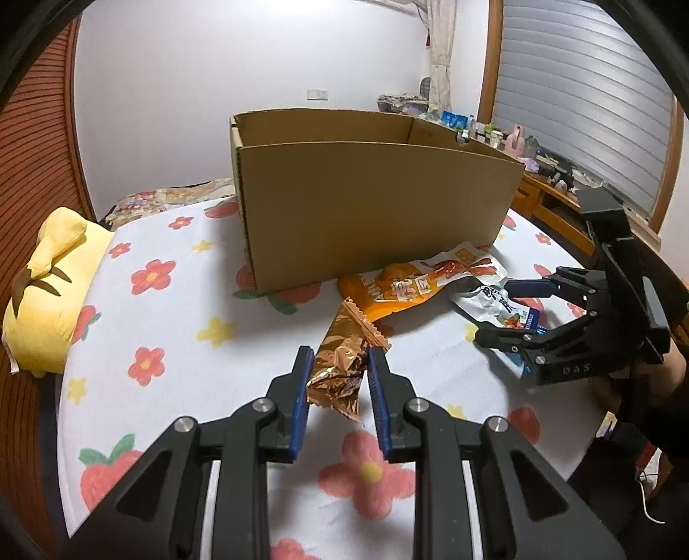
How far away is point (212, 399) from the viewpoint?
0.143 metres

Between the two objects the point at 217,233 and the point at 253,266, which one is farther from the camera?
the point at 217,233

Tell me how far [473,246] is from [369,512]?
296 mm

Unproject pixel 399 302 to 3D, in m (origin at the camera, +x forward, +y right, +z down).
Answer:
(0.201, 0.044, 0.013)

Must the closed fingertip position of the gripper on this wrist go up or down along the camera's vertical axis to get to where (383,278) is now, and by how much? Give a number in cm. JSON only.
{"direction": "up", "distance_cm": 4.2}

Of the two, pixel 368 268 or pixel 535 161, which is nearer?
pixel 368 268

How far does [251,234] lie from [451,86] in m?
2.343

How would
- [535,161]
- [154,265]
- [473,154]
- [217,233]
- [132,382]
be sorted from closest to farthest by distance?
1. [132,382]
2. [473,154]
3. [154,265]
4. [217,233]
5. [535,161]

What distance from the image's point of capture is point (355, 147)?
154 mm

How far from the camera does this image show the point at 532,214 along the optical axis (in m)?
1.075

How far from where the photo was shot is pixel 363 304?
204 millimetres

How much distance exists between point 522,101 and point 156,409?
7.215 feet

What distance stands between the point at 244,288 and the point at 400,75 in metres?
2.478

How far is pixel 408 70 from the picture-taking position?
1.731m

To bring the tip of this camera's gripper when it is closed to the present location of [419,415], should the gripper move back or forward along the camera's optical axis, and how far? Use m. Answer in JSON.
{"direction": "back", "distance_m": 0.059}

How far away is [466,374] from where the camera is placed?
17.2 cm

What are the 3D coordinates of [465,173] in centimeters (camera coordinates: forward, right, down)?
(20.6, 11.2, -10.1)

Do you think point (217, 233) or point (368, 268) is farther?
point (217, 233)

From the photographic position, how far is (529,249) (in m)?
0.325

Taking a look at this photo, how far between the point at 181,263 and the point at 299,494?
235mm

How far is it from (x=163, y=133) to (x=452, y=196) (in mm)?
2016

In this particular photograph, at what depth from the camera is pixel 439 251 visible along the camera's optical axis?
0.270 metres

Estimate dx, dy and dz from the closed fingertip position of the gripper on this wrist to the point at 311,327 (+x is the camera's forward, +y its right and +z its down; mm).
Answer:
(65, -23, -4)

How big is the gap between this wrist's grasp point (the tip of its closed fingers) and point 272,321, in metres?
0.085

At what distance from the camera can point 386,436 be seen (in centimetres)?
6.9

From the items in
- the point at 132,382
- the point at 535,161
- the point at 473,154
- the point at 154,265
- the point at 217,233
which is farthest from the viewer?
the point at 535,161

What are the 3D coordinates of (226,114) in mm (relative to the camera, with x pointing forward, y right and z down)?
(1472, -828, -1222)
